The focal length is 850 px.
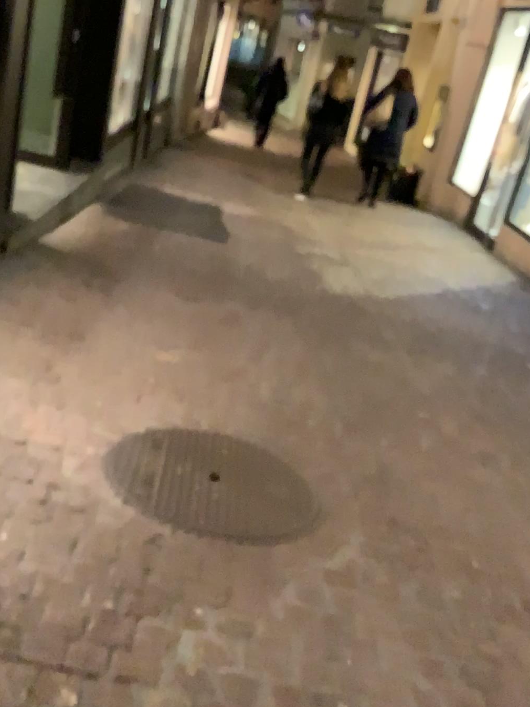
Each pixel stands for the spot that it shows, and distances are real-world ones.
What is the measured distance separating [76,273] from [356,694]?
10.5ft

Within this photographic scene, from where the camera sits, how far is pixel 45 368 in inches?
128

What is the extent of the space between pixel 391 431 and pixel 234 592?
5.02ft

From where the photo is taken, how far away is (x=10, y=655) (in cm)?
172

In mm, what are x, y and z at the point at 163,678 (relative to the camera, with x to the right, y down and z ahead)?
(-211, 676, 1769)

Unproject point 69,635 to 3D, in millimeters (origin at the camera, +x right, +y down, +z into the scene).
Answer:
(-421, 605, 1819)

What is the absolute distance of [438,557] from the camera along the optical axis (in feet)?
8.44

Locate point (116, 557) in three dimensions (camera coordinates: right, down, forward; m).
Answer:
(-0.38, 0.52, 2.15)

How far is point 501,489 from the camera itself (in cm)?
319

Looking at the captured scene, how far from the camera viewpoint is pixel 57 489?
7.86 ft

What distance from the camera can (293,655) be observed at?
6.39ft

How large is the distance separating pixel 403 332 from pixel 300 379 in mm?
1331

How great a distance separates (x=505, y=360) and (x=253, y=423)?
220 centimetres

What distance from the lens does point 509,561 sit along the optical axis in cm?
267

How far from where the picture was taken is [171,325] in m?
4.18

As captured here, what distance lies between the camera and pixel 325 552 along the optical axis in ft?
7.98
